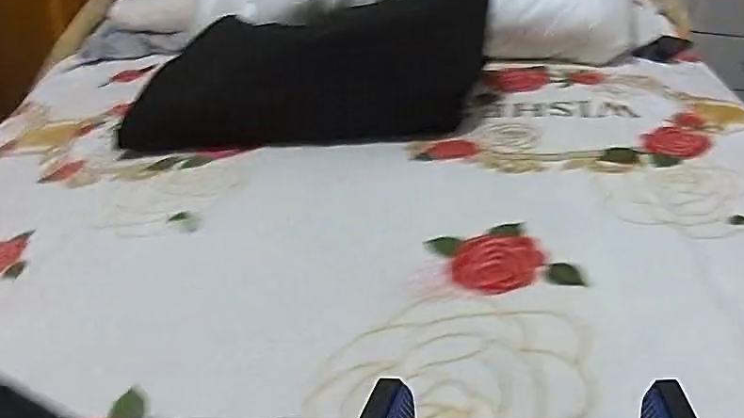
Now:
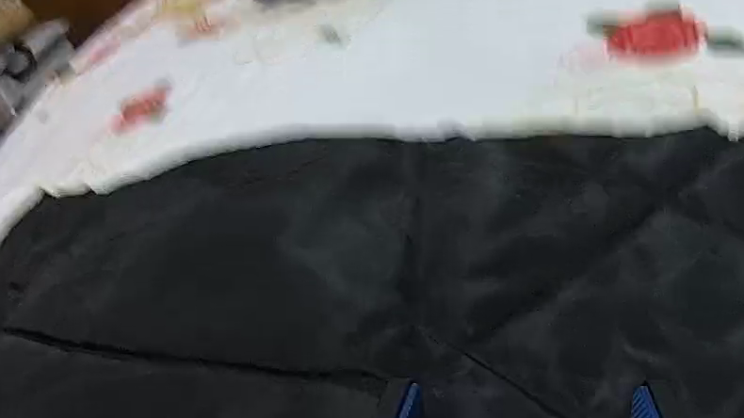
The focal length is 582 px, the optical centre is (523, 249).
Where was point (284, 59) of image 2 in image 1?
[137, 234]
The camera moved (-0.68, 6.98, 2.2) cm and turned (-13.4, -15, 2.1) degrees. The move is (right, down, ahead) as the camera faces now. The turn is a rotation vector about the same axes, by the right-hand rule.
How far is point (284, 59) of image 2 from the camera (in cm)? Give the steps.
Same point in image 1: (137, 234)
Lens distortion: too large to triangulate
Depth ~ 55.8 cm
